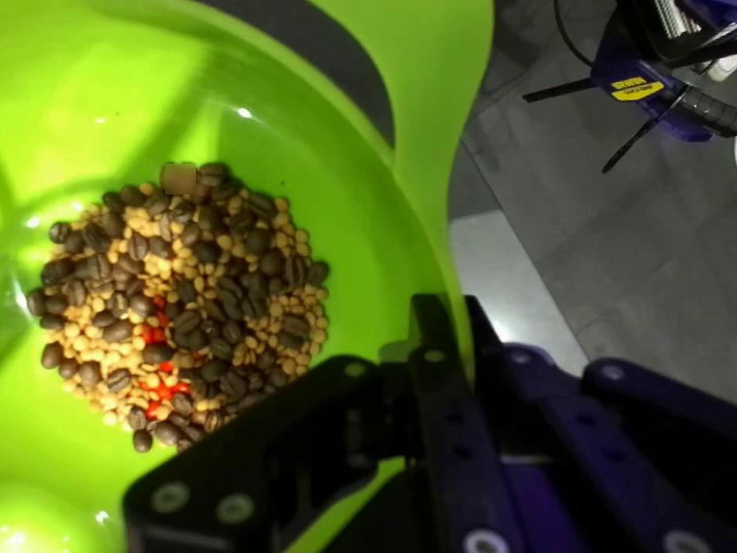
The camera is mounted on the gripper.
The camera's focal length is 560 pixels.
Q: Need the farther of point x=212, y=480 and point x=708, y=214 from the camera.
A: Point x=708, y=214 is more distant.
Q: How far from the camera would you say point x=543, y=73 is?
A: Depth: 1.33 m.
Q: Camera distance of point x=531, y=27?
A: Roughly 1.30 m from the viewpoint.
